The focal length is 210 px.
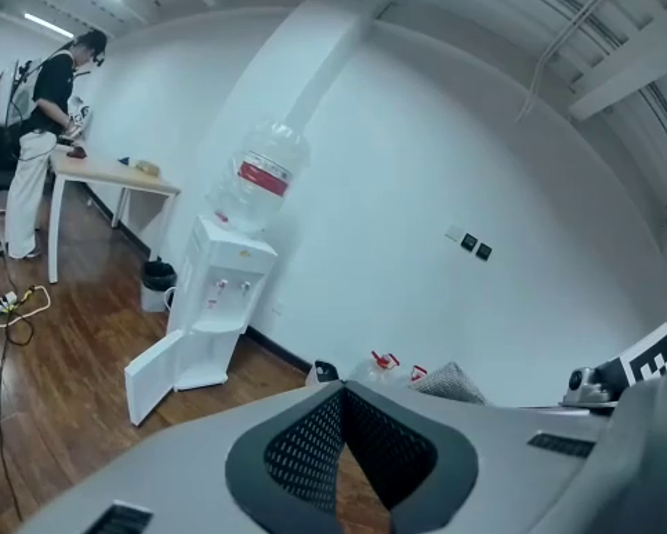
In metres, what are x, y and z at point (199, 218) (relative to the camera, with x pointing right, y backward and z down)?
(-0.540, -0.761, -0.197)

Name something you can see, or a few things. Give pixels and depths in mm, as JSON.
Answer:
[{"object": "dispenser", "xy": [223, 298], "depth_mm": 807}]

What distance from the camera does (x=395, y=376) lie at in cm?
117.7

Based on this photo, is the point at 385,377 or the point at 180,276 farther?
the point at 385,377

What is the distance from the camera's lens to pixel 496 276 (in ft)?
3.752

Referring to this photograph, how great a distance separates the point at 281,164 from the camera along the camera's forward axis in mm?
718

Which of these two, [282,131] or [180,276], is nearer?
[282,131]

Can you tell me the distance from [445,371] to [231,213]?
808 mm

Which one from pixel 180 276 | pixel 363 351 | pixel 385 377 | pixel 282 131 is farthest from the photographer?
pixel 363 351

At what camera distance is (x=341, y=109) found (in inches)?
47.88

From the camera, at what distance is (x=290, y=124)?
1128 mm

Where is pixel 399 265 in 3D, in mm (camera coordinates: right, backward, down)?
(412, -1256, -10)

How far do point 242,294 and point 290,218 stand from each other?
67.1cm

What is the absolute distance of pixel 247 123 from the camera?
42.54 inches

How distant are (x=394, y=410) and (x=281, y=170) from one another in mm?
806

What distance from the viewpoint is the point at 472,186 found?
1126 millimetres

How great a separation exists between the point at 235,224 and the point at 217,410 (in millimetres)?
910

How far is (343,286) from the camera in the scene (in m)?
1.330
